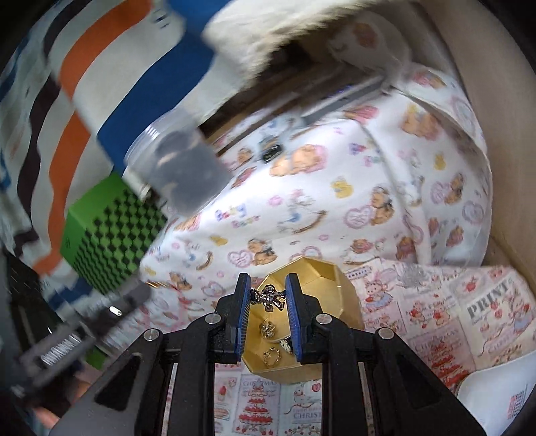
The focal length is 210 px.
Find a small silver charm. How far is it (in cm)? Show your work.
Location: (269, 298)
Edges: (268, 284), (268, 312)
Apparent size = 312 - 284 = 28 px
Real size ≈ 1.7 cm
Depth = focal length · real size / apparent size = 210 · 1.7 / 28 = 12.8 cm
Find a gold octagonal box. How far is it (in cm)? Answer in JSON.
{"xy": [321, 278], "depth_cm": 22.1}
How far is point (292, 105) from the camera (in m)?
0.224
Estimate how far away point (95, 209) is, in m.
0.208
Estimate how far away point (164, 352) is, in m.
0.060
